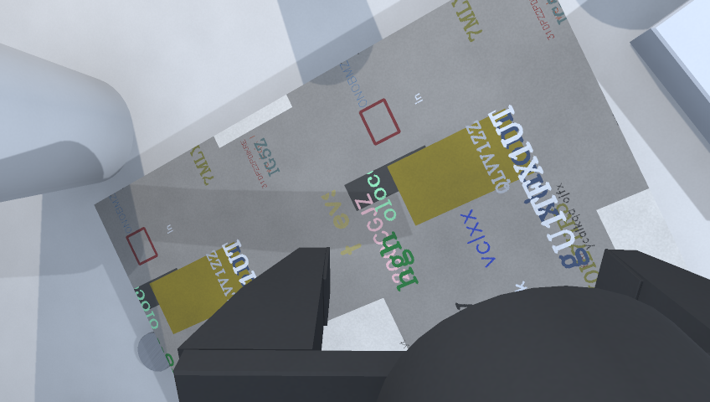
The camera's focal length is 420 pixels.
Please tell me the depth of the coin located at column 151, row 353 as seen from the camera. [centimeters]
21.7cm

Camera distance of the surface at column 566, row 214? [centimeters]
15.8cm

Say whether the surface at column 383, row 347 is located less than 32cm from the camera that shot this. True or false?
true

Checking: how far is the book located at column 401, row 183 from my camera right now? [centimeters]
17.1cm

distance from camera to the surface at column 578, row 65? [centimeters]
15.3cm

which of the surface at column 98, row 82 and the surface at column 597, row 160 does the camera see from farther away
the surface at column 98, row 82

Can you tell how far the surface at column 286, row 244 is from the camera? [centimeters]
18.4cm

